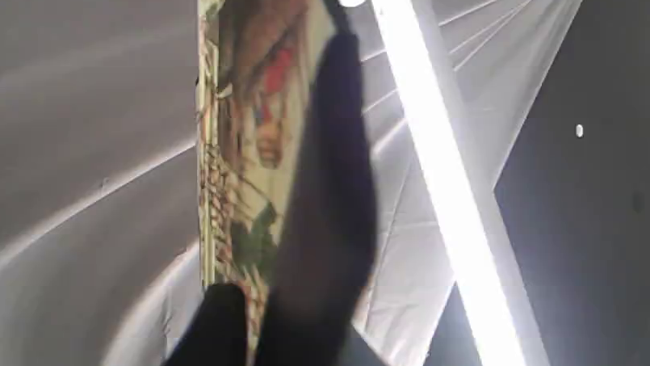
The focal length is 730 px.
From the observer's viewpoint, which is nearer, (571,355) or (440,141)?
(440,141)

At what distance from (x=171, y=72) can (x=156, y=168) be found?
230 millimetres

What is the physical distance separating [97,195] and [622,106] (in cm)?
286.9

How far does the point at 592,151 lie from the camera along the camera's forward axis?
3928 millimetres

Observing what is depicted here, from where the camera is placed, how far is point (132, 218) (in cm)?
163.1

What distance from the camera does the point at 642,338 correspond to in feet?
12.960

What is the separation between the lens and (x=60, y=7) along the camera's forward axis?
133.4cm

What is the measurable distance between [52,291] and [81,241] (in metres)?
0.169

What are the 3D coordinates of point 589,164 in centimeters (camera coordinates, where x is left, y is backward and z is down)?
(-137.2, -397.8, -10.1)

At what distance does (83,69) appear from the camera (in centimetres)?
140.2

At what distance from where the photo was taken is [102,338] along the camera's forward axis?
1870 mm

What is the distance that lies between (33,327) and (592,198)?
3111 mm

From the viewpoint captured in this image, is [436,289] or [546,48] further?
[436,289]

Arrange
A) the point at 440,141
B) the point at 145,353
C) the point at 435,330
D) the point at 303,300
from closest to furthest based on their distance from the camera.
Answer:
the point at 303,300 < the point at 440,141 < the point at 145,353 < the point at 435,330

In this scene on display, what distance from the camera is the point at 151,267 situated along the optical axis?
1.754m

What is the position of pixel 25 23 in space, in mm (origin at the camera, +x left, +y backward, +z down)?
(567, -1329, -303)

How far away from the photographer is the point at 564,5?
1.641 m
